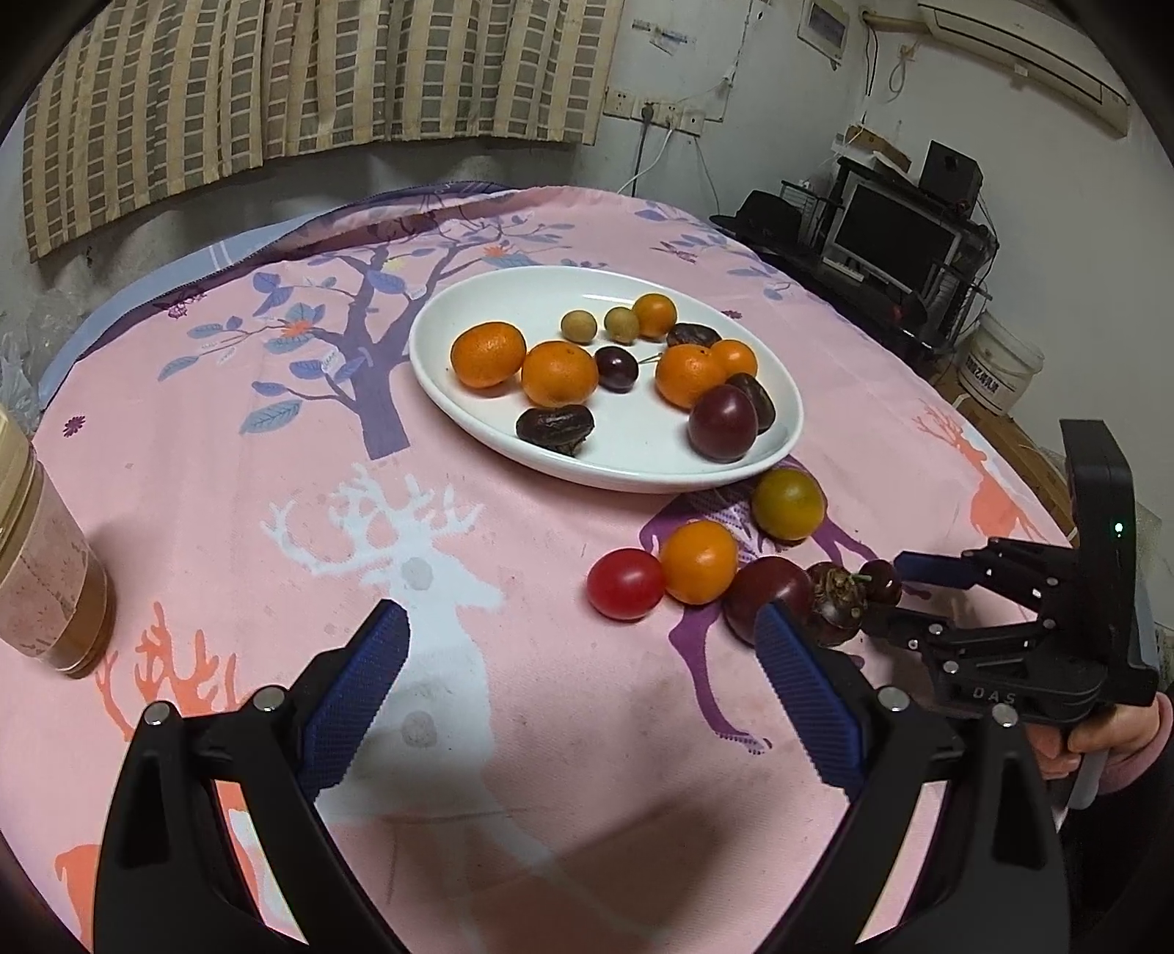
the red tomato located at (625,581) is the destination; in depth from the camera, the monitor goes closer
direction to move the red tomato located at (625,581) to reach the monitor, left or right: right
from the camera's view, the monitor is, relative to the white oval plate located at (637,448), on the right.
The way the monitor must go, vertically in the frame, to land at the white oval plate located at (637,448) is down.
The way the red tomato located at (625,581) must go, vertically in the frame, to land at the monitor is up.
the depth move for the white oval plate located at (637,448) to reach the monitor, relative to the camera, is farther
